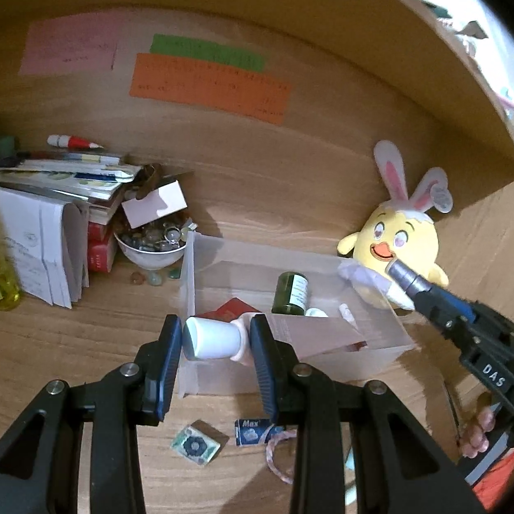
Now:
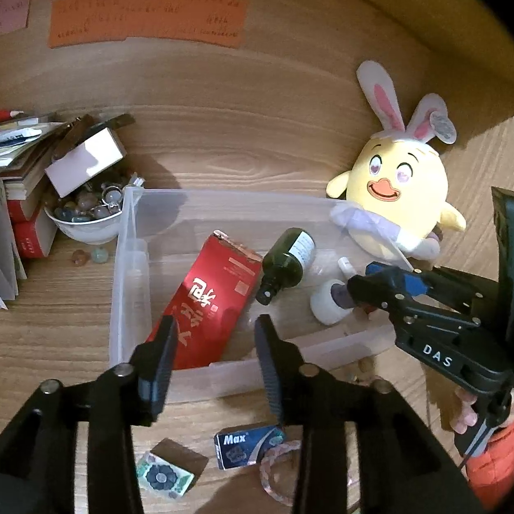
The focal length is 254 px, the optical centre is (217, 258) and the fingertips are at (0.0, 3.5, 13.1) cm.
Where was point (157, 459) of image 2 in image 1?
[193, 432]
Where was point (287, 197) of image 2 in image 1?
[304, 254]
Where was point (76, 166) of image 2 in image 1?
[149, 206]
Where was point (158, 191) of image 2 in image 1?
[209, 238]
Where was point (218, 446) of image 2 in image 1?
[237, 427]
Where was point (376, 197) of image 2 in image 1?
[376, 257]
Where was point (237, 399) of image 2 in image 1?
[253, 396]
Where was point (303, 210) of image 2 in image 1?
[315, 263]
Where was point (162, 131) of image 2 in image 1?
[213, 186]
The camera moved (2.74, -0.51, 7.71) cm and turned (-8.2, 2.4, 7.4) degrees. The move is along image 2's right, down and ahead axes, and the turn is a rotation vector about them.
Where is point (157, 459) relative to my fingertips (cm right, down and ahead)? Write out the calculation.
Match in image 1: (193, 432)
Lens distortion: too large to triangulate
Depth by eye ~ 11.8 cm
Right of the camera ~ -3.7 cm
Down from the camera ~ 12.5 cm
Offset = (right, down, depth) - fingertips = (-3.7, 12.5, 11.8) - (0.0, 3.5, 13.1) = (-3.7, 9.0, -1.3) cm
Would the fingertips close on that exact spot? no
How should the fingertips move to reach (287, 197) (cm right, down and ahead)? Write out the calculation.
Match in image 1: (304, 254)
Lens distortion: too large to triangulate
Depth by eye ~ 24.2 cm
Right of the camera ~ 7.0 cm
Down from the camera ~ -6.1 cm
Offset = (right, down, depth) - fingertips = (7.0, -6.1, 24.2) - (0.0, 3.5, 13.1) = (7.0, -9.6, 11.1) cm
Would the fingertips close on that exact spot? no
